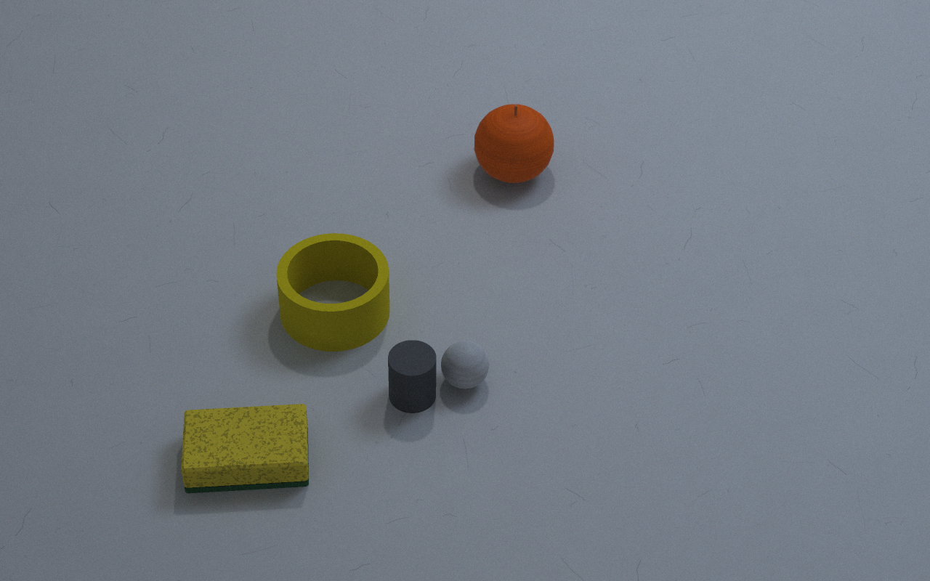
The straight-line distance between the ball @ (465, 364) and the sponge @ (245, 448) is 0.2 meters.
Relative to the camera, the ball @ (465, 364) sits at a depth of 1.2 meters.
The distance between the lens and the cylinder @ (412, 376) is 1.2 meters.
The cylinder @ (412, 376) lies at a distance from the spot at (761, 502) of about 0.3 meters.
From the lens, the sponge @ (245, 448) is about 1.2 meters away.
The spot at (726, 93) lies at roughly 1.5 meters from the camera.
